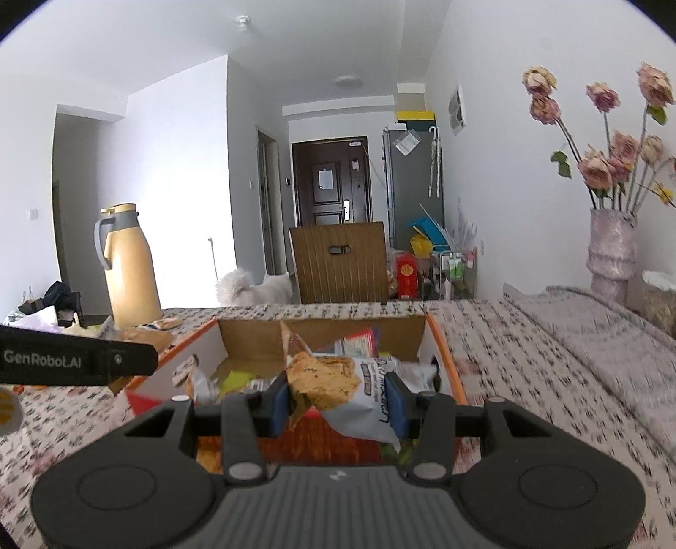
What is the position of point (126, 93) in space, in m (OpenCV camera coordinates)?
(-2.378, -2.364, 2.303)

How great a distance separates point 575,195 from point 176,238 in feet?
10.295

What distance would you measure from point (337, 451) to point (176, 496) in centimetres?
21.4

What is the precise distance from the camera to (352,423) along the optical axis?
0.400 ft

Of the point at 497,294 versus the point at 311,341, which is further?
the point at 497,294

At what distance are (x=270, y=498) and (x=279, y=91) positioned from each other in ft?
14.695

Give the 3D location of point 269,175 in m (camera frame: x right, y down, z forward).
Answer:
(-0.935, -1.725, 3.891)

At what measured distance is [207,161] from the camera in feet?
8.352

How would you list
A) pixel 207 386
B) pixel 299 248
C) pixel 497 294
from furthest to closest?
1. pixel 497 294
2. pixel 299 248
3. pixel 207 386

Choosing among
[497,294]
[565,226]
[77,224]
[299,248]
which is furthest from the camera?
[77,224]

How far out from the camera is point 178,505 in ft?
0.136

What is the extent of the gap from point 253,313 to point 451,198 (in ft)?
7.792

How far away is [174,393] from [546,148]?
1.314 meters

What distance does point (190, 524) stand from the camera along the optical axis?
0.124ft

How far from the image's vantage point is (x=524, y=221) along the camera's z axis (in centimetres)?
119.2

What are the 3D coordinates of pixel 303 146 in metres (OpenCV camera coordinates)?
(-0.554, -2.461, 4.427)

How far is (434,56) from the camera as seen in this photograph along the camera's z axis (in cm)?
220.2

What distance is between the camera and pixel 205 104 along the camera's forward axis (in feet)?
7.781

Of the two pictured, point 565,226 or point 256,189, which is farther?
point 256,189

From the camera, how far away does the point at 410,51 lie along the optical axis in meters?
2.262

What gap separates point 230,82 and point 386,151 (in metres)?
1.732

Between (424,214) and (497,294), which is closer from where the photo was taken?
(497,294)

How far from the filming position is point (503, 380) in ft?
1.192
